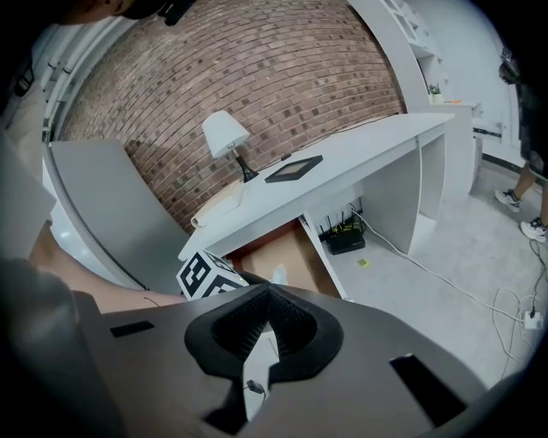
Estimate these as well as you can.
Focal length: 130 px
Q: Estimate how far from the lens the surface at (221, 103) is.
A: 0.557 m
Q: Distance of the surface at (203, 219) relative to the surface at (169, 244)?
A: 0.485 m
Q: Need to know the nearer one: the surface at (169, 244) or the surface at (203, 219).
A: the surface at (203, 219)
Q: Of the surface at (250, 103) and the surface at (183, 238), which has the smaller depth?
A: the surface at (250, 103)
